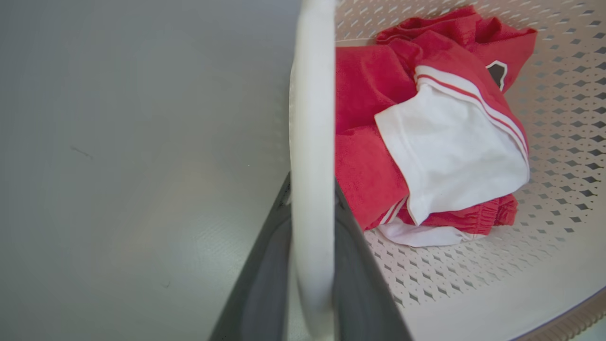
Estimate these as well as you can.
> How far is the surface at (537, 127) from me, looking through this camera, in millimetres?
209 mm
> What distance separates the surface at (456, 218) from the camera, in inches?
7.3 in
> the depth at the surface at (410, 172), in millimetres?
149 mm
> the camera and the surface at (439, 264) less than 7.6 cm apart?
no
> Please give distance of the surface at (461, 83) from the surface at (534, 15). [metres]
0.100 m
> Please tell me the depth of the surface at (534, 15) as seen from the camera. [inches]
6.5 in
